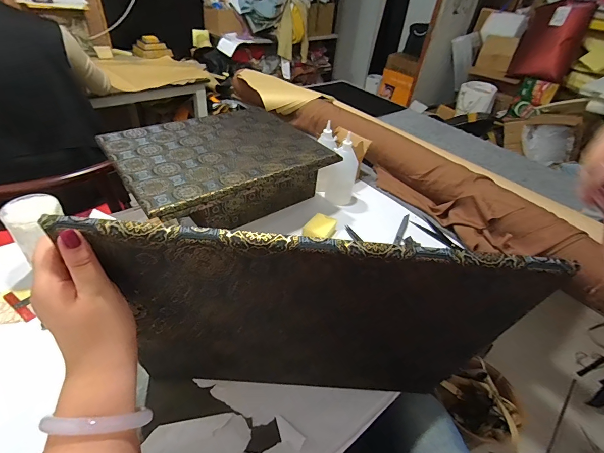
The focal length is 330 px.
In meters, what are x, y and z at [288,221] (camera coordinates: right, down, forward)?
(-0.039, -0.015, 0.913)

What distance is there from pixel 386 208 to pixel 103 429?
0.797 m

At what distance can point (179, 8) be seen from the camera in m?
1.947

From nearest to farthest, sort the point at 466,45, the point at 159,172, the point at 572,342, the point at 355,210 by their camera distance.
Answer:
the point at 159,172, the point at 355,210, the point at 572,342, the point at 466,45

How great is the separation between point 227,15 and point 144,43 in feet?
1.842

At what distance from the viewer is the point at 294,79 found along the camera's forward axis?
245.2cm

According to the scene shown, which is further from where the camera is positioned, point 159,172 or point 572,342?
point 572,342

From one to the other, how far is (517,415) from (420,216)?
64.6 centimetres

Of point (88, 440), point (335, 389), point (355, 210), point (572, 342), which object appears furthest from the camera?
point (572, 342)

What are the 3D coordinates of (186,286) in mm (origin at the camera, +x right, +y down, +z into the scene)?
(-113, 59, 321)

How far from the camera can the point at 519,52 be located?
221.6 cm

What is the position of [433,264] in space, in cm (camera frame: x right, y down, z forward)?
(11.1, 3.2, 27.7)

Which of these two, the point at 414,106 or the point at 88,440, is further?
the point at 414,106

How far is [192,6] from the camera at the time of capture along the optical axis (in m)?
1.987

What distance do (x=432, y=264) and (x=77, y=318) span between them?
0.297 metres

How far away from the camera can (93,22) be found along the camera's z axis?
5.635 ft

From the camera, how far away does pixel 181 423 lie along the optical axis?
0.465 metres

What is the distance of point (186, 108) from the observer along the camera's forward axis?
1.928 m

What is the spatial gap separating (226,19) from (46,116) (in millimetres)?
1417

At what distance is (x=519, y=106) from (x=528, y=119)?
161 mm

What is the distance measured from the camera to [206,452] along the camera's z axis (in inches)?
17.42

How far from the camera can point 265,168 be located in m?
0.705

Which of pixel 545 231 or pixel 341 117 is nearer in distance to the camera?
pixel 545 231
